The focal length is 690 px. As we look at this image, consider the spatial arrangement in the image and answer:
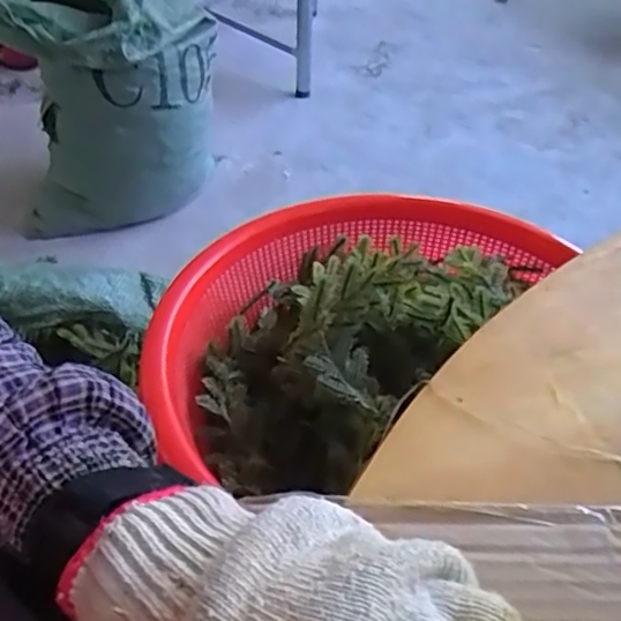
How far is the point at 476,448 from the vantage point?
332mm

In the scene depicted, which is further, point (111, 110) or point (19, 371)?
point (111, 110)

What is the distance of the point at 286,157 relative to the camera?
1.846 m

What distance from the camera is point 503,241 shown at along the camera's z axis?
703mm

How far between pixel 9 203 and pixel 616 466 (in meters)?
1.612

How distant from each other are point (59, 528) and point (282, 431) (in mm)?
310

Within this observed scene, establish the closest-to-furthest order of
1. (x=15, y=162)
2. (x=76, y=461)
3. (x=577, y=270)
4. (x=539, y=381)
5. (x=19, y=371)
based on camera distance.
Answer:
(x=76, y=461) < (x=19, y=371) < (x=539, y=381) < (x=577, y=270) < (x=15, y=162)

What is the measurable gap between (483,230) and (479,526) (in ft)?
1.516

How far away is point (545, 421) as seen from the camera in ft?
1.120

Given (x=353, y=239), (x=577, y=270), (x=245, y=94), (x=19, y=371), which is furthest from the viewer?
(x=245, y=94)

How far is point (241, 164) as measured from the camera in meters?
1.776

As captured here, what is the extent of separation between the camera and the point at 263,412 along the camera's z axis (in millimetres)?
568

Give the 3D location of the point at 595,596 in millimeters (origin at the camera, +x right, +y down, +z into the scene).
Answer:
(112, 112, 276)

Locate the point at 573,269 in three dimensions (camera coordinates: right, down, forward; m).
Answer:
(0.164, -0.026, 0.430)

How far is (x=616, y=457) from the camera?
33.0 centimetres

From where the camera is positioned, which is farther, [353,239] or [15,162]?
[15,162]

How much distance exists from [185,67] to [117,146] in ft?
0.740

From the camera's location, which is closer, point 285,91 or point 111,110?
point 111,110

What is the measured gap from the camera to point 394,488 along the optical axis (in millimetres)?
314

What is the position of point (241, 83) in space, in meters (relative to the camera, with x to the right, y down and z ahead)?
(-0.205, -0.676, 2.027)

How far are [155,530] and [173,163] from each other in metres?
1.363

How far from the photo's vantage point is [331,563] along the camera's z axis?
22.0 cm

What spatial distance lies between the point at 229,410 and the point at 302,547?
0.337m
